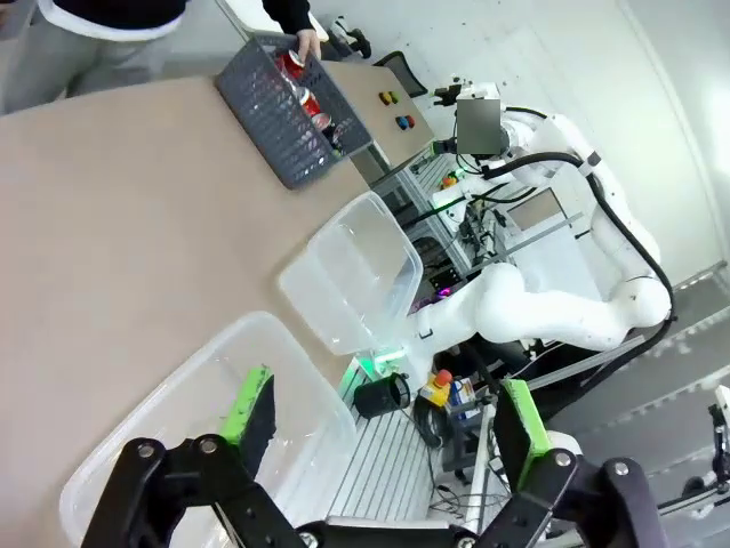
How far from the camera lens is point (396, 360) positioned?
3.168 feet

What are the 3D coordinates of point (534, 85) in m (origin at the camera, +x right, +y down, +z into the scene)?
(1.504, -1.690, 3.219)

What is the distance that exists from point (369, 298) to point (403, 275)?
0.15 meters

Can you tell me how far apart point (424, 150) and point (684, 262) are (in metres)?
3.23

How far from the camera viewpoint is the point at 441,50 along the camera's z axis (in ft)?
10.85

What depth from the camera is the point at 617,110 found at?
10.094ft

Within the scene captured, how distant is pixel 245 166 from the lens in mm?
711

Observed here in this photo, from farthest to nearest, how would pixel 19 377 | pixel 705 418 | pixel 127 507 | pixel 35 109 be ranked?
1. pixel 705 418
2. pixel 35 109
3. pixel 19 377
4. pixel 127 507

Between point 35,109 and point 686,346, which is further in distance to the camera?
point 686,346

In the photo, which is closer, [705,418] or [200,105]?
[200,105]

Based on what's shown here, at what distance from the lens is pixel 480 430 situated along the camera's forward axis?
1.09 m

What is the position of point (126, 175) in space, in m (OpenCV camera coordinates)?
(-0.328, -0.137, 0.493)

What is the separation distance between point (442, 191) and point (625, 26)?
8.618ft

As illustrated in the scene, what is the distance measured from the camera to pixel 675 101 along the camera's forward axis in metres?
2.81

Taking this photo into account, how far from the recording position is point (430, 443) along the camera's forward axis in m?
1.04

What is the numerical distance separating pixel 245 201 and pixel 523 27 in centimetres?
349.7

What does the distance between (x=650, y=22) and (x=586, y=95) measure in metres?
0.99

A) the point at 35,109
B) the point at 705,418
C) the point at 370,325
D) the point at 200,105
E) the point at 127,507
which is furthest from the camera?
the point at 705,418

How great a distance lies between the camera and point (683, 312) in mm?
3392

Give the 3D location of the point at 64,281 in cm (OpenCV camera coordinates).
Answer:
(-32.9, 0.7, 37.0)

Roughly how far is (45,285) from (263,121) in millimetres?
510

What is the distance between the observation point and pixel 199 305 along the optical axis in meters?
0.51
